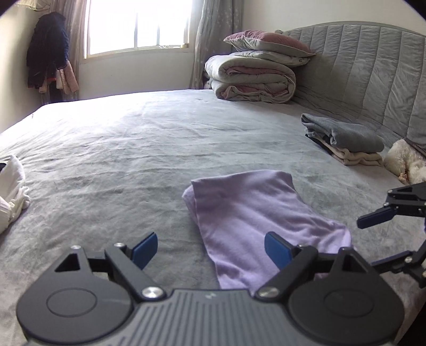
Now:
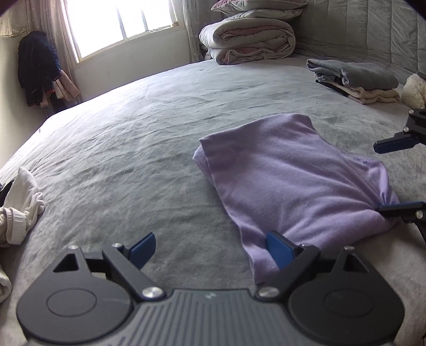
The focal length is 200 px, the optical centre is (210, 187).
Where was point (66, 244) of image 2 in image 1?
[50, 249]
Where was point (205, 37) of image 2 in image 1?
[210, 67]
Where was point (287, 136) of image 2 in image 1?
[267, 192]
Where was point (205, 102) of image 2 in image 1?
[198, 137]
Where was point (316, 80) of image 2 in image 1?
[306, 134]
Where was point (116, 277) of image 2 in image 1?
on the gripper
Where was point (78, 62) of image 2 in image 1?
[86, 57]
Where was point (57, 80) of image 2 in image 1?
[61, 70]
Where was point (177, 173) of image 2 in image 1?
[164, 205]
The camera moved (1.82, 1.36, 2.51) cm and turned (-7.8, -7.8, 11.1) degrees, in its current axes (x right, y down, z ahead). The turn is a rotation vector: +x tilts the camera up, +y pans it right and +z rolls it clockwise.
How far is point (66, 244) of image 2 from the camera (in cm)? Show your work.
Match in image 1: (50, 249)
Lens distortion: too large to triangulate
Depth by eye ≈ 18.1 cm
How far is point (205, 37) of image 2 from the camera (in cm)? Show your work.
Match in image 1: (210, 67)
Lens distortion: too large to triangulate
Depth by eye ≈ 103.5 cm
